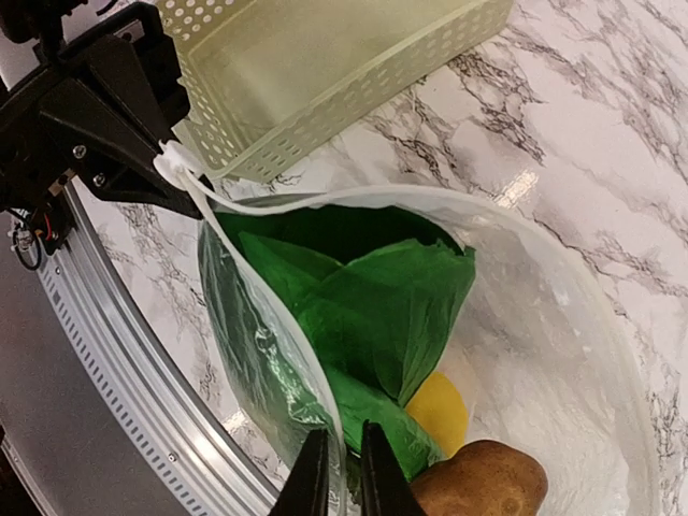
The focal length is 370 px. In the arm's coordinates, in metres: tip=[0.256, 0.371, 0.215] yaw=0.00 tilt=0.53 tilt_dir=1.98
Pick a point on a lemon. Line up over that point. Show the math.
Lemon: pixel (449, 418)
Going straight down, the gripper lands at: (394, 324)
Offset right in the picture ≈ 0.047 m
Offset up in the picture ≈ -0.075 m
Picture right, in the arm's axes = (cos(yaw), sin(yaw)) = (cos(0.00), sin(0.00)) = (1.000, 0.000)
Picture up, in the arm's axes = (-sin(yaw), cos(yaw)) = (0.000, 1.000)
Move = offset right × picture right + offset up × picture up = 0.047 × (1.000, 0.000) + (-0.075) × (0.000, 1.000) = (0.047, -0.075) m
New position = tip + move = (0.256, 0.371) + (0.047, -0.075) = (0.303, 0.296) m
Length of the move = √(0.047² + (-0.075)²) = 0.089 m
Lined up before the move (within 0.02 m)? 0.089 ≥ 0.02, so no
